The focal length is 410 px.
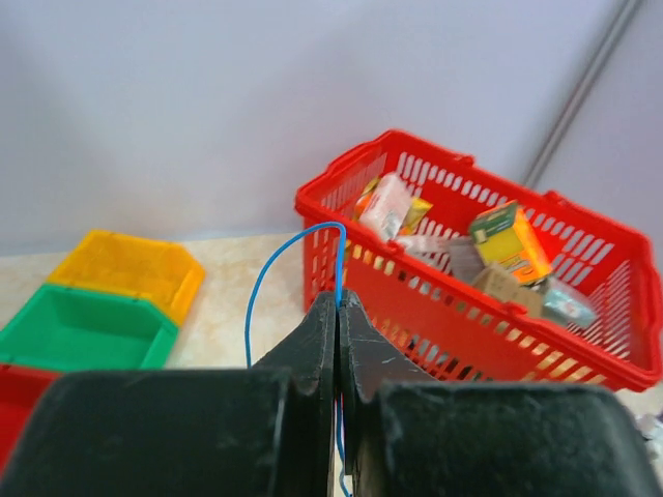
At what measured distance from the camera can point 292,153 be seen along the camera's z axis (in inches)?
29.07

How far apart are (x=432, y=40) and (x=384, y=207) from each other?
0.299 meters

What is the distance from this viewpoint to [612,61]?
0.794 m

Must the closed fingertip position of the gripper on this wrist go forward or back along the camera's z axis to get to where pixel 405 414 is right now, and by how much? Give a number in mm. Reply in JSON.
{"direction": "back", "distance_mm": 117}

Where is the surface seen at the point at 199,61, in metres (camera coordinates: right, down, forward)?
(-0.199, -0.271, 0.580)

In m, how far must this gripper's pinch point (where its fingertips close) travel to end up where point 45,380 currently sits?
0.458

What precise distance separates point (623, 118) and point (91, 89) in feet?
3.064

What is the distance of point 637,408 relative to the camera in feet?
2.150

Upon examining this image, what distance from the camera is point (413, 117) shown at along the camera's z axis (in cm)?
77.8

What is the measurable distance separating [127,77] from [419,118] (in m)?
0.504

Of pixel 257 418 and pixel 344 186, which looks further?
pixel 344 186

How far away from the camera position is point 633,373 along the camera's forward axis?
0.388 m

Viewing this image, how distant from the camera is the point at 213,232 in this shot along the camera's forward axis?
2.588 ft

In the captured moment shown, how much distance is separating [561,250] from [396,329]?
325 mm

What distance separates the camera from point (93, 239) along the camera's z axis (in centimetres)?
61.8

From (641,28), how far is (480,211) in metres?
0.467

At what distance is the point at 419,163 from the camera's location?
0.721 meters

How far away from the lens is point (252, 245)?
0.783 meters

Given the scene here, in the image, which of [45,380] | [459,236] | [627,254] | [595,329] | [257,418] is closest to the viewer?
[257,418]

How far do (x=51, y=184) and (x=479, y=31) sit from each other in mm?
752

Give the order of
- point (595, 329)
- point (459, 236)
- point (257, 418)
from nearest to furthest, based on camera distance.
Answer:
1. point (257, 418)
2. point (595, 329)
3. point (459, 236)

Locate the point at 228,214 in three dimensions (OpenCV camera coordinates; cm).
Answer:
(-20.8, -6.6, 77.8)

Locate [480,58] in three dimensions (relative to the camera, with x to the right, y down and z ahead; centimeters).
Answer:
(26.3, -35.1, 73.8)

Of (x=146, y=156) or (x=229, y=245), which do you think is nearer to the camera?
(x=146, y=156)

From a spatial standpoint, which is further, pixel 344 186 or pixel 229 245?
pixel 229 245

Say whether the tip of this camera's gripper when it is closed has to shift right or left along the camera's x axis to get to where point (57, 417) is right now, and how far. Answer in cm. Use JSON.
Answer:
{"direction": "left", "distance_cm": 2.3}

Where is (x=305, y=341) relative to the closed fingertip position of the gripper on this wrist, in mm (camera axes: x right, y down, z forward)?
(-8, 3, -54)
